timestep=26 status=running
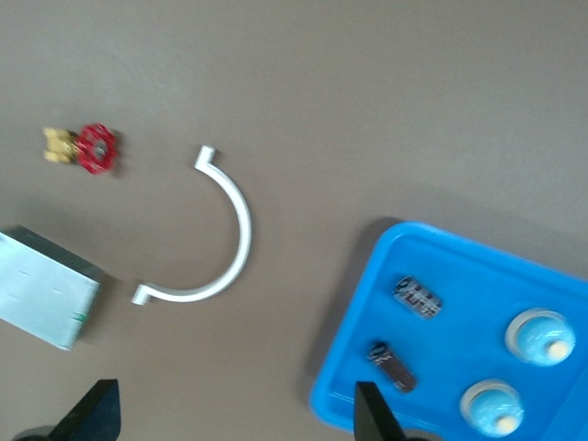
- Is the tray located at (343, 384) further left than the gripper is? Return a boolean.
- false
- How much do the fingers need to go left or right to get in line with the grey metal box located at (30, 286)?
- 0.251 m left
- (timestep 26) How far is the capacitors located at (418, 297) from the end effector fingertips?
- 0.330 m
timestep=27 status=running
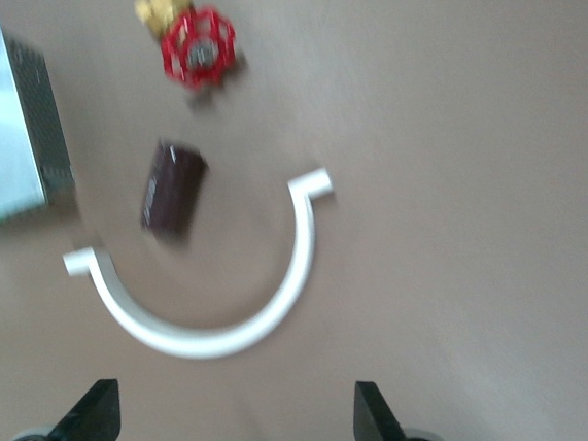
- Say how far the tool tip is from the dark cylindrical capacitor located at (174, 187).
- 0.156 m
